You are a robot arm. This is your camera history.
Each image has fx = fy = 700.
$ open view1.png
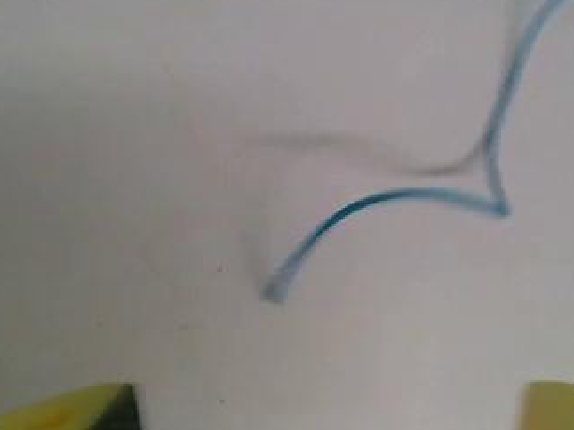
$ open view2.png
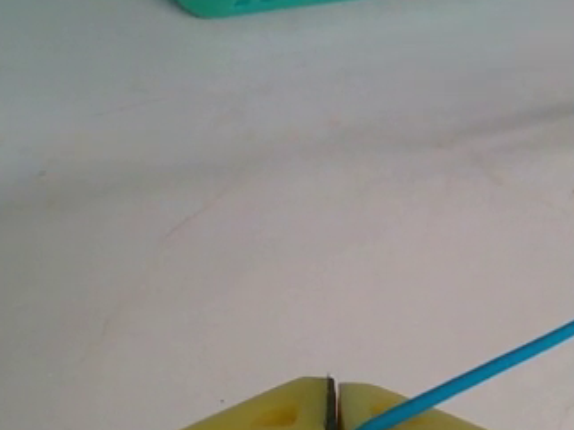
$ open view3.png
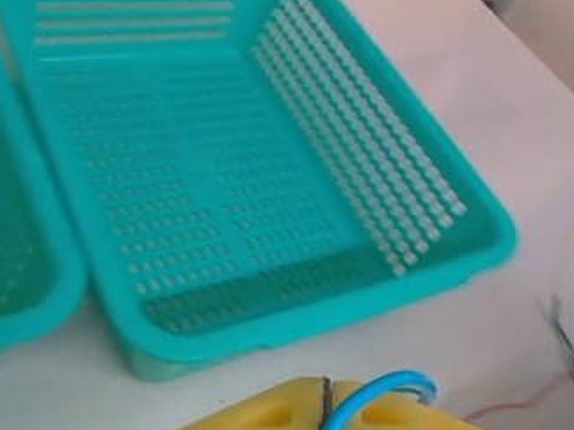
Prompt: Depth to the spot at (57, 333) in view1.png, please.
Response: approximately 13.4 centimetres

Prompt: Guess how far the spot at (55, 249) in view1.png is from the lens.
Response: approximately 13.5 centimetres

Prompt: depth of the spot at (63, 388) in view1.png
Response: approximately 13.3 centimetres

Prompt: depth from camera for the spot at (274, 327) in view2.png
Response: approximately 23.0 centimetres

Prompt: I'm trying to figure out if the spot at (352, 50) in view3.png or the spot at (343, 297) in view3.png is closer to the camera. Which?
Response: the spot at (343, 297) in view3.png

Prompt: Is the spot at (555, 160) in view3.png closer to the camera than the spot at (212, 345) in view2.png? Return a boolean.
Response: false

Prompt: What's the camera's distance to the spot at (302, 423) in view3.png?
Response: approximately 8.1 centimetres

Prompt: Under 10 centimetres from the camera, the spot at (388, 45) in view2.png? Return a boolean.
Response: false

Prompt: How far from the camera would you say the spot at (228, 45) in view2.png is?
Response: approximately 26.5 centimetres

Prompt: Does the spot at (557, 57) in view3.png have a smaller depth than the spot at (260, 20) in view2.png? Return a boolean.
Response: false

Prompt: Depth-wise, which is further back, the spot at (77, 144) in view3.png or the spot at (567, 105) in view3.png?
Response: the spot at (567, 105) in view3.png

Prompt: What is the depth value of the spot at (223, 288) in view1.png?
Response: approximately 15.2 centimetres

